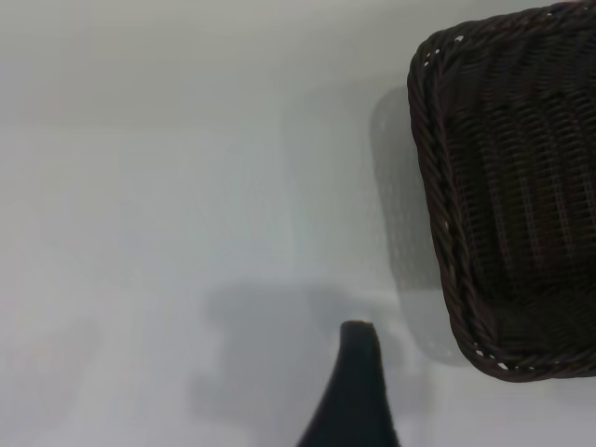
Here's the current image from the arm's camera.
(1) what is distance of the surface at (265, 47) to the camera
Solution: Looks like 44.0 cm.
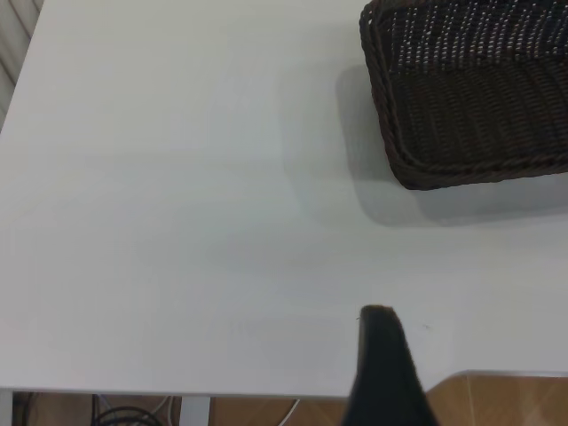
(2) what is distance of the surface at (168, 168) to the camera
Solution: Looks like 54.8 cm.
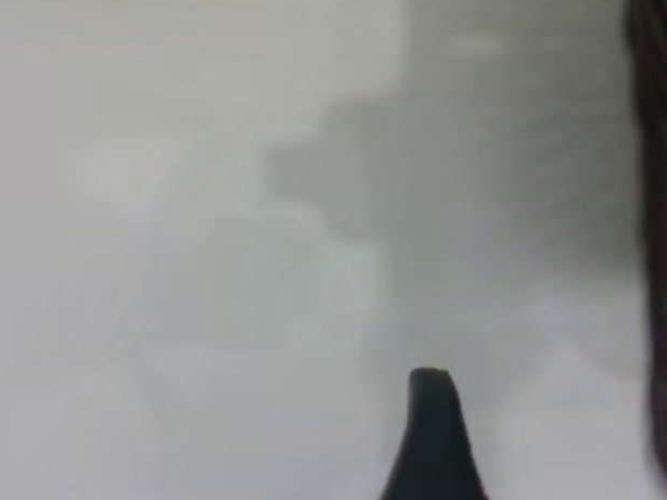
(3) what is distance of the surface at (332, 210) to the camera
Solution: Looks like 28.6 cm.
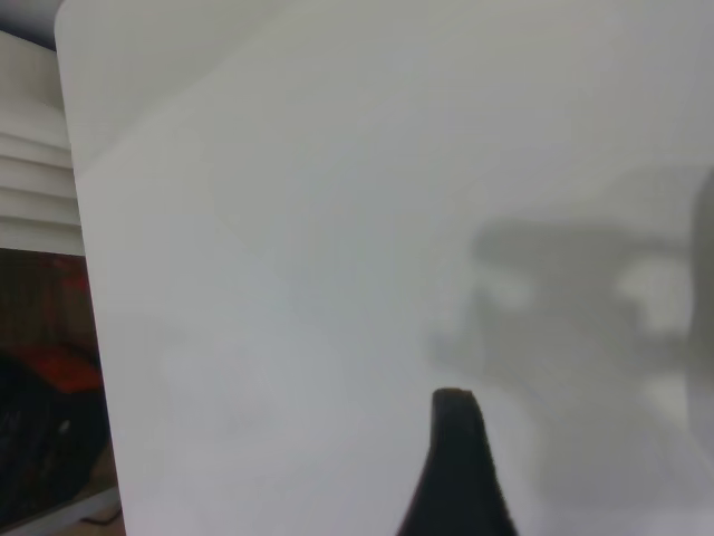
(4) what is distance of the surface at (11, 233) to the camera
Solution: Looks like 66.1 cm.
